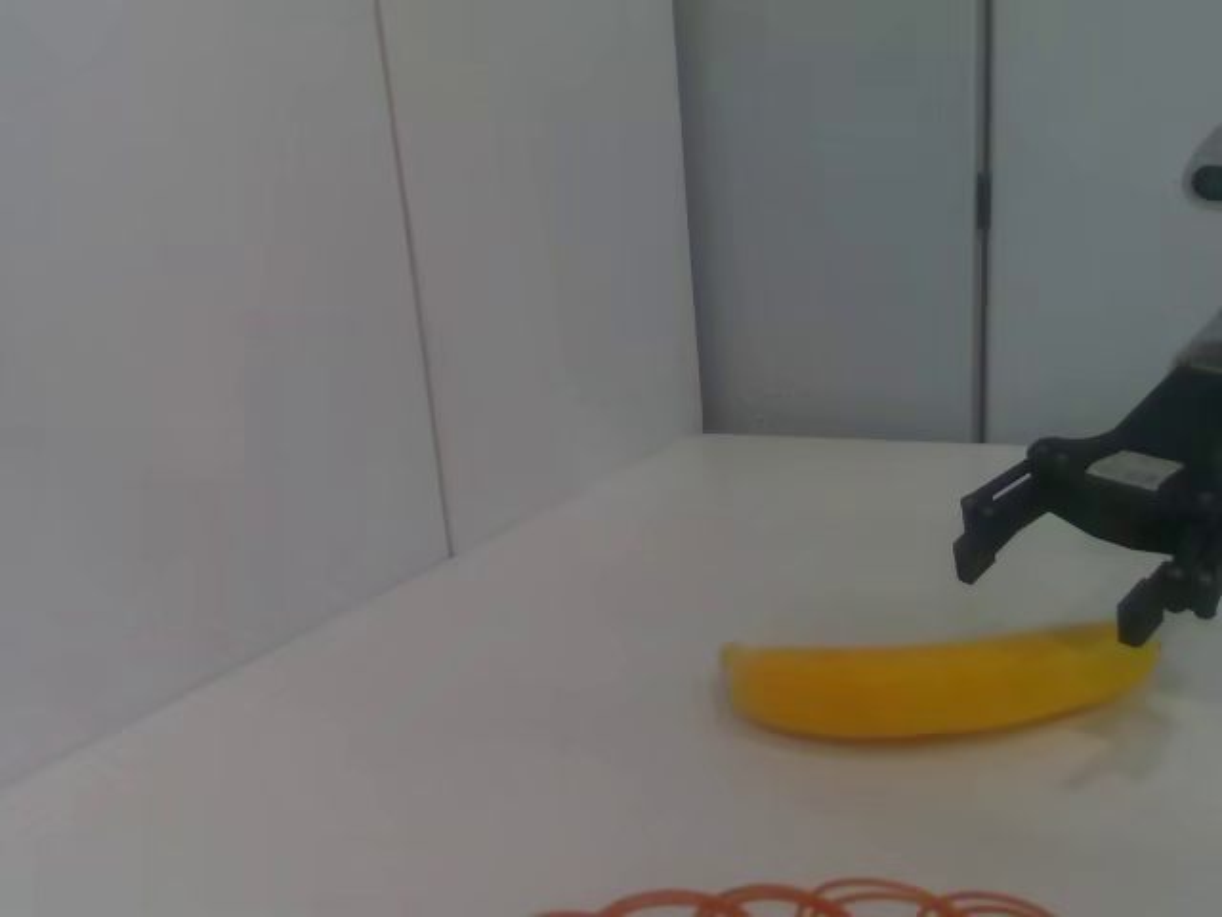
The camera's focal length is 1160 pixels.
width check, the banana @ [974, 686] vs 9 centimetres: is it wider nope
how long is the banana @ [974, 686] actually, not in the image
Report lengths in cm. 18.1 centimetres
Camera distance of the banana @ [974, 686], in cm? 47.5 centimetres
